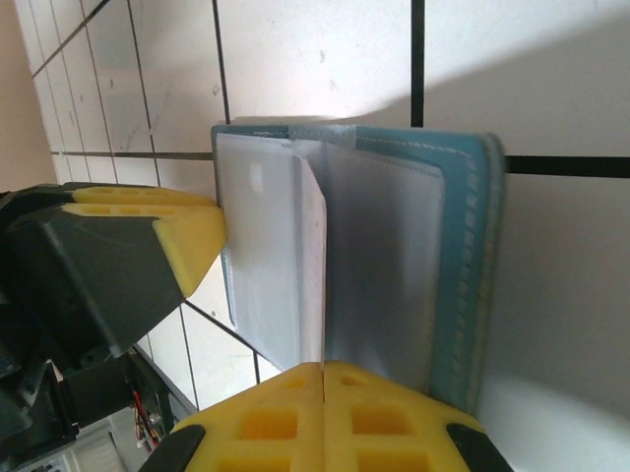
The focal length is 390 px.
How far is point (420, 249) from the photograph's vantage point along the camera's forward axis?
0.102 meters

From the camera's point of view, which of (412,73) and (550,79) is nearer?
(550,79)

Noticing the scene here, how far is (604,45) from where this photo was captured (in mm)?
71

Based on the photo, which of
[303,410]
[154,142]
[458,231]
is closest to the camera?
[303,410]

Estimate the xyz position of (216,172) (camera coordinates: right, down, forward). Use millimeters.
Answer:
(-46, -32, 183)

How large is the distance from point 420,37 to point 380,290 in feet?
0.225

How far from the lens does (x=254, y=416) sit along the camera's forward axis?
70 millimetres

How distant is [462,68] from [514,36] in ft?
0.041

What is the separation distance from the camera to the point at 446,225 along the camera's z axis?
0.095 metres

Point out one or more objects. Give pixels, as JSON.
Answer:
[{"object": "clear plastic sleeve", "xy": [312, 246]}]

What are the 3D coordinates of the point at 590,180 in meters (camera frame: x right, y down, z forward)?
(0.055, -0.012, 0.077)

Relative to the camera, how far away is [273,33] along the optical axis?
13.8 cm

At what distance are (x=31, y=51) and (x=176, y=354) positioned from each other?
1.458ft

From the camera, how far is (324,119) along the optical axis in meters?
0.129

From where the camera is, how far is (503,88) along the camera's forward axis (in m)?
0.085

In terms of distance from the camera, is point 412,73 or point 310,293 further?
point 310,293

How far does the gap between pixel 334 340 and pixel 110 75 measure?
26.4 centimetres

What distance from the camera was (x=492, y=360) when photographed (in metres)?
0.102
